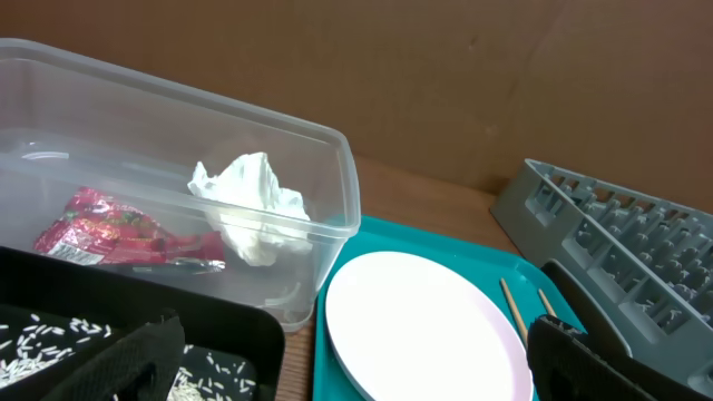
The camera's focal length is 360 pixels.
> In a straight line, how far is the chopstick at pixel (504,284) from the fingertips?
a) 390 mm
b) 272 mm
a
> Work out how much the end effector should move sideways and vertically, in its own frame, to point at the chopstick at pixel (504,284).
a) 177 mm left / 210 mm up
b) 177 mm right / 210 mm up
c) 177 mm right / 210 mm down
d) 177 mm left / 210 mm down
c
